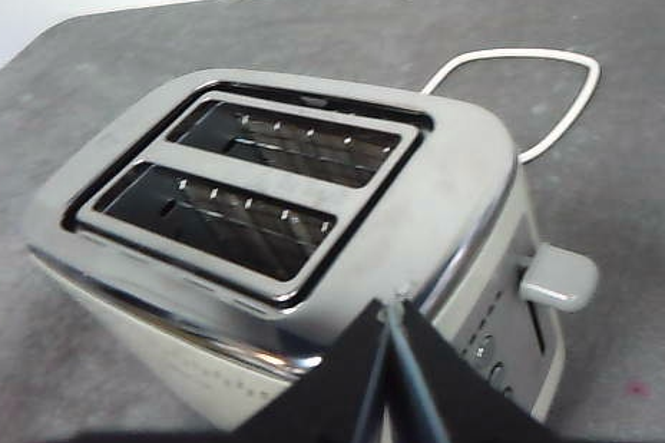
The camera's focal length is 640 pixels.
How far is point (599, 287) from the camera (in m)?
0.42
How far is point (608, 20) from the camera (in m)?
0.63
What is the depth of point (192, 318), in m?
0.25
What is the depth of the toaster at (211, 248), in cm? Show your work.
Actual size ≈ 24.5 cm
Endpoints: (32, 254), (541, 239)
Size in the image = √((541 - 32)² + (254 - 239)²) = 509 px
Distance = focal length × actual size / size in the image = 640 × 24.5 / 509 = 30.8 cm
